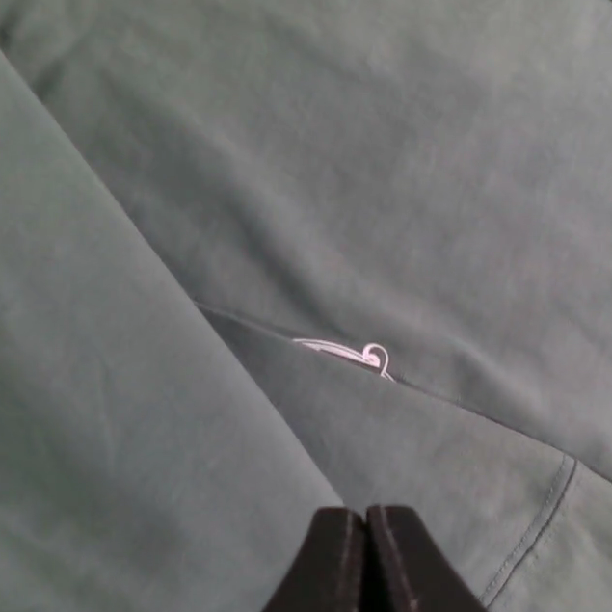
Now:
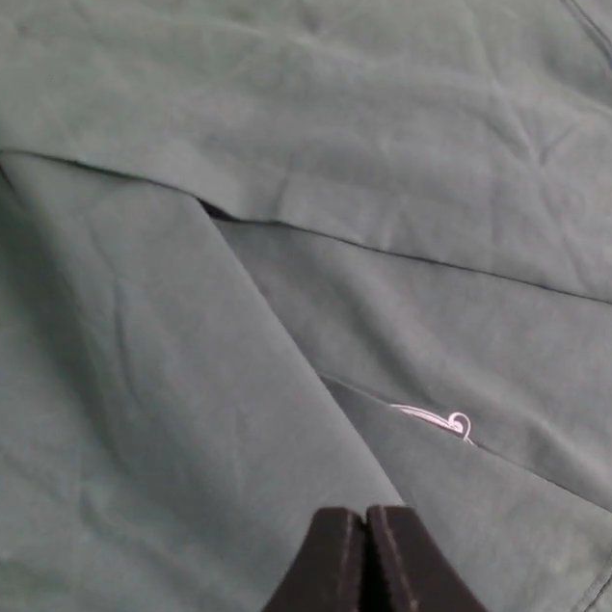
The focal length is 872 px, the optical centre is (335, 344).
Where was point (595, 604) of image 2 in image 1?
[533, 549]
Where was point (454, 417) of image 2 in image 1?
[369, 350]
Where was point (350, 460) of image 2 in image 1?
[243, 414]
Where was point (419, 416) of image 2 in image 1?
[329, 351]
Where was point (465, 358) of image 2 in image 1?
[379, 279]
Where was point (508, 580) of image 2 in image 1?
[435, 531]
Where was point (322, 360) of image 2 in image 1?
[210, 293]
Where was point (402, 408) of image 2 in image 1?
[308, 342]
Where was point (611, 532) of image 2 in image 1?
[549, 467]
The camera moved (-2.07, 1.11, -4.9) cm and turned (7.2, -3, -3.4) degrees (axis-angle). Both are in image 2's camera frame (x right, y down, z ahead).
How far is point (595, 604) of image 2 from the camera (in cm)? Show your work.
Same point in image 1: (533, 549)
Lens distortion: small
Corrected for the turn = (533, 549) rotated by (-7.2, 3, 3.4) degrees = (574, 686)
Parallax in y = 686 - 604 = 82 px
Pixels from centre = 686 - 344 = 342 px
Depth = (focal length * move down - pixels from centre * move ahead) / parallax = (872 * 1.11 - 342 * (-4.9)) / 82 = (967.92 - (-1675.8)) / 82 = 2643.72 / 82 = 32.2 cm
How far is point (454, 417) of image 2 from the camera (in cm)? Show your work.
Same point in image 1: (369, 350)
Lens distortion: small
Corrected for the turn = (369, 350) rotated by (-7.2, 3, 3.4) degrees = (412, 464)
Parallax in y = 464 - 417 = 47 px
Pixels from centre = 464 - 344 = 120 px
Depth = (focal length * move down - pixels from centre * move ahead) / parallax = (872 * 1.11 - 120 * (-4.9)) / 47 = (967.92 - (-588)) / 47 = 1555.92 / 47 = 33.1 cm
